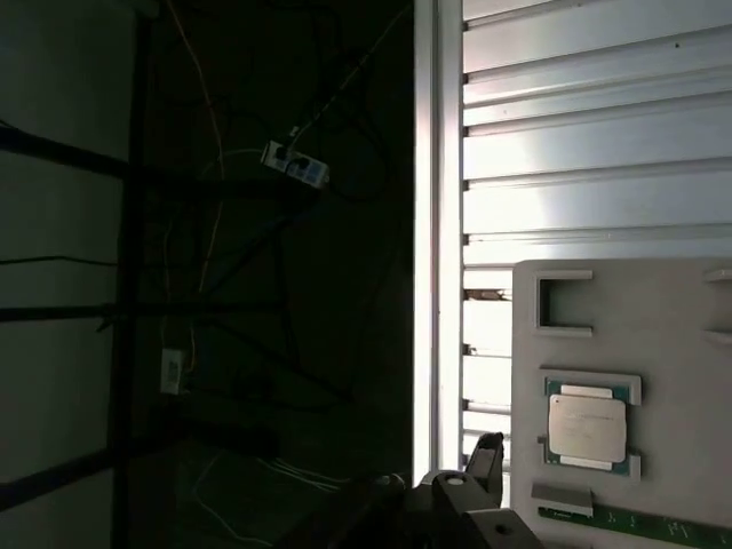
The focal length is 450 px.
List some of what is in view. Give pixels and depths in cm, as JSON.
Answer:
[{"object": "cpu", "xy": [586, 426], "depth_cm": 27.8}]

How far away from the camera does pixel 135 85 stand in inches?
59.35

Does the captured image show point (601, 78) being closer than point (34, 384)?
Yes

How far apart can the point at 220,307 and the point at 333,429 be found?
0.522 m

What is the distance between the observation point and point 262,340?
1.367 metres

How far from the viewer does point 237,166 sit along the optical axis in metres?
1.429

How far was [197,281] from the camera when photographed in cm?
146.5

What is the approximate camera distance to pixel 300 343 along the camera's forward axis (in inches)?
51.98

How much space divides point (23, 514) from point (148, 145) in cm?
118.5

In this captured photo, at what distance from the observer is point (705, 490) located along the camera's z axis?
25.9 cm

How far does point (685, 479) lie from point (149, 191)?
1.646 m

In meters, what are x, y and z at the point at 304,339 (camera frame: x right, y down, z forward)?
(-0.171, 0.162, 1.316)

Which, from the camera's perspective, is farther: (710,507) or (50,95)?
(50,95)

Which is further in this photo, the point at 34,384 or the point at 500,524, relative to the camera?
the point at 34,384

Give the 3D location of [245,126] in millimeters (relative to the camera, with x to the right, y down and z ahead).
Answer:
(-374, -495, 1424)

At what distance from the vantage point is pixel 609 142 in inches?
11.27

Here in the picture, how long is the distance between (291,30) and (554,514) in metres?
1.478

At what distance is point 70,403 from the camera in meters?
1.368
